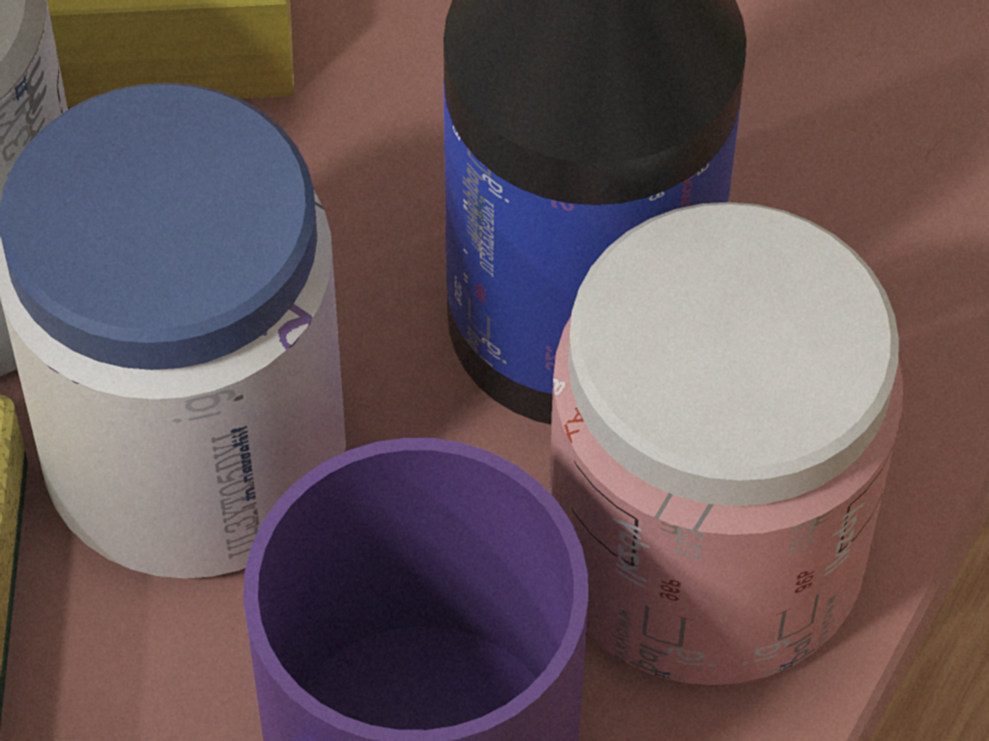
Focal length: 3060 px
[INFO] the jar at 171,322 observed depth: 64 cm.
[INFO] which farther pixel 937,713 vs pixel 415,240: Pixel 937,713.
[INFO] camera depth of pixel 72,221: 66 cm.
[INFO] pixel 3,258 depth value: 67 cm.
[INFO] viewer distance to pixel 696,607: 68 cm.
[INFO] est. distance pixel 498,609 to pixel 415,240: 12 cm.
